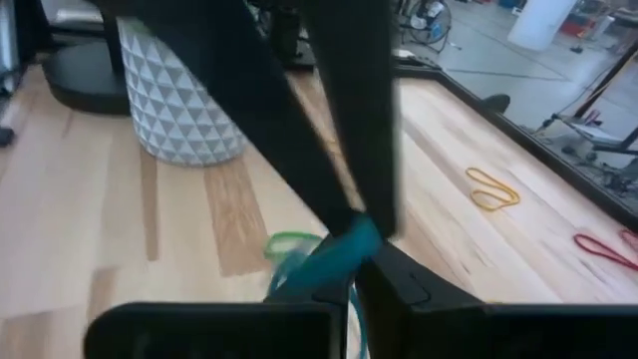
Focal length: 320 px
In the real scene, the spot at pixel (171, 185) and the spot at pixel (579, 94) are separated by 4530 mm, point to point.
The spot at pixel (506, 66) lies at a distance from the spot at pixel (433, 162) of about 4444 mm.
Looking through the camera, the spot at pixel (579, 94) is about 3550 mm away.
